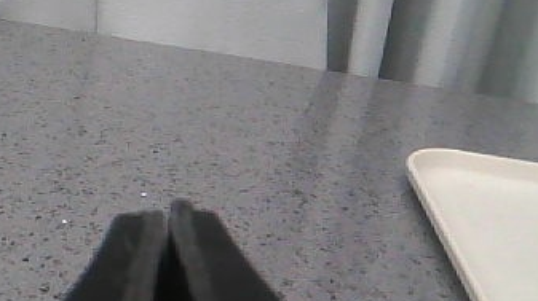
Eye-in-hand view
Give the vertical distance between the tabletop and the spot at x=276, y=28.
27 millimeters
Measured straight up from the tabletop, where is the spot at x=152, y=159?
0 millimeters
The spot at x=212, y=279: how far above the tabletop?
117 millimeters
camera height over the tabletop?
168 millimeters
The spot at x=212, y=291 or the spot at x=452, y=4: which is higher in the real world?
The spot at x=212, y=291
